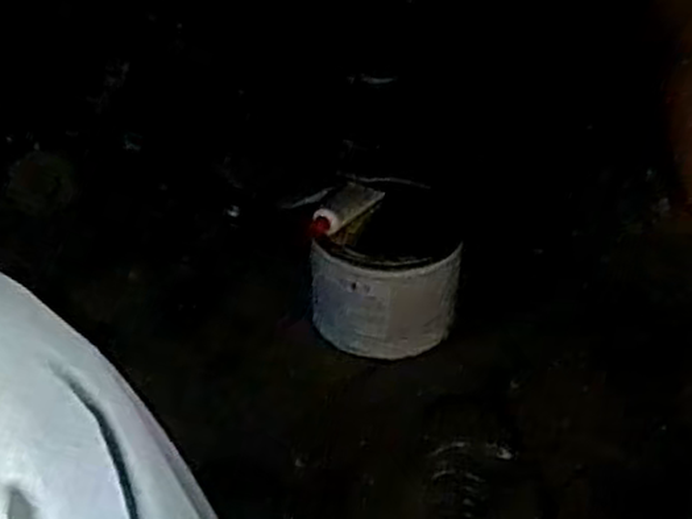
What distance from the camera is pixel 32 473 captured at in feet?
1.049

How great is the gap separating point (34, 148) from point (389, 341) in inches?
26.16

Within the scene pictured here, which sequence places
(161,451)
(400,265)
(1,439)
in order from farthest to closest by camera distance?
1. (400,265)
2. (161,451)
3. (1,439)

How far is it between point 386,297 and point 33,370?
0.612 m

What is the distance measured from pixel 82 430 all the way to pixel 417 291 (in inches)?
23.11

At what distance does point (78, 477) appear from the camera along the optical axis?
341mm

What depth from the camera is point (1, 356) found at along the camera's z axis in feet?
1.082

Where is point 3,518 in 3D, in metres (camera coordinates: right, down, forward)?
(-0.119, 0.090, 0.315)

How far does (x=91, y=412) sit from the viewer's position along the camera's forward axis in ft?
1.161

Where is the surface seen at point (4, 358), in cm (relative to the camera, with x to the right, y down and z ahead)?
(-12.4, 3.6, 33.0)

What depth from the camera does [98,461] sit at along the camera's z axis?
13.87 inches

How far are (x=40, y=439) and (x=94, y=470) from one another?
0.029 metres

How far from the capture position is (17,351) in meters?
0.335

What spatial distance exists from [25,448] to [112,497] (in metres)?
0.050

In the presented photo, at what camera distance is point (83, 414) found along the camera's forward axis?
1.147ft

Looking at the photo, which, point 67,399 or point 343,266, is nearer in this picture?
point 67,399

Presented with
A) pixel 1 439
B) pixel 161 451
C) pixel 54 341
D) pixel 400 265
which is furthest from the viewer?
pixel 400 265

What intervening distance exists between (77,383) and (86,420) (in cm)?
1.5

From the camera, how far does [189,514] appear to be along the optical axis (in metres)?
0.418

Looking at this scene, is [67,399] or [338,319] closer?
[67,399]

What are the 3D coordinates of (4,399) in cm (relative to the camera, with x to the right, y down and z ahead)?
(-12.1, 5.0, 32.1)

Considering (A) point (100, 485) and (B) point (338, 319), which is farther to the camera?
(B) point (338, 319)

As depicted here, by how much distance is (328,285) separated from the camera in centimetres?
94.5
